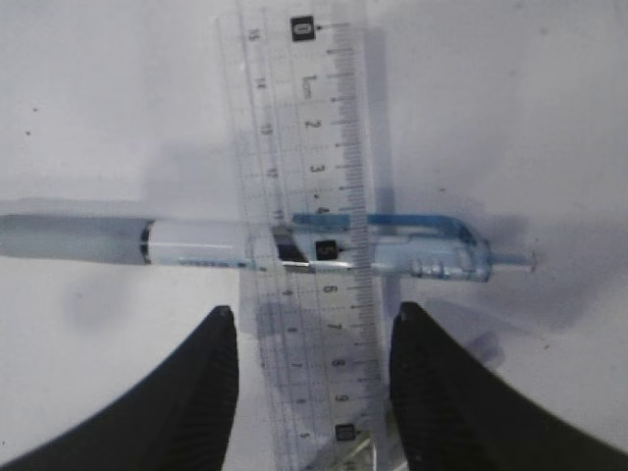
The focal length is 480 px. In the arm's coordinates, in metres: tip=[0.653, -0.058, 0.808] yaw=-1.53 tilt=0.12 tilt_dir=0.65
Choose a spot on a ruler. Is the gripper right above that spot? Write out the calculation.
Ruler: pixel (290, 58)
Where the gripper would land: (311, 313)
Error right in the image ≈ -0.005 m
Error up in the image ≈ 0.062 m
Image right, in the arm's axes = (cos(yaw), sin(yaw)) = (cos(-1.53), sin(-1.53)) = (0.041, -0.999)
Image up, in the arm's axes = (-sin(yaw), cos(yaw)) = (0.999, 0.041)
Move = error right × image right + error up × image up = -0.005 × (0.041, -0.999) + 0.062 × (0.999, 0.041) = (0.062, 0.008) m
Target = tip + move = (0.653, -0.058) + (0.062, 0.008) = (0.715, -0.050) m
Distance to move = √(0.062² + 0.008²) = 0.063 m
Lined up (within 0.02 m)? 0.063 ≥ 0.02, so no
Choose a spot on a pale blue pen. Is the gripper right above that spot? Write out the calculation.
Pale blue pen: pixel (439, 247)
Where the gripper would land: (311, 313)
Error right in the image ≈ 0.032 m
Error up in the image ≈ 0.018 m
Image right, in the arm's axes = (cos(yaw), sin(yaw)) = (cos(-1.53), sin(-1.53)) = (0.041, -0.999)
Image up, in the arm's axes = (-sin(yaw), cos(yaw)) = (0.999, 0.041)
Move = error right × image right + error up × image up = 0.032 × (0.041, -0.999) + 0.018 × (0.999, 0.041) = (0.019, -0.031) m
Target = tip + move = (0.653, -0.058) + (0.019, -0.031) = (0.672, -0.089) m
Distance to move = √(0.019² + (-0.031)²) = 0.036 m
Lined up (within 0.02 m)? 0.036 ≥ 0.02, so no
